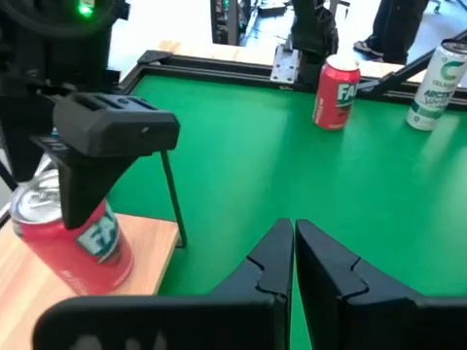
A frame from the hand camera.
(1) What would a ruler say the red can near 340,79 is, lengthwise?
Solution: About 12.8 centimetres.
(2) width of the red can near 340,79?
Solution: About 6.2 centimetres.
(3) How far away does the red can near 340,79 sit from the point where this was shot?
Solution: About 50.8 centimetres.
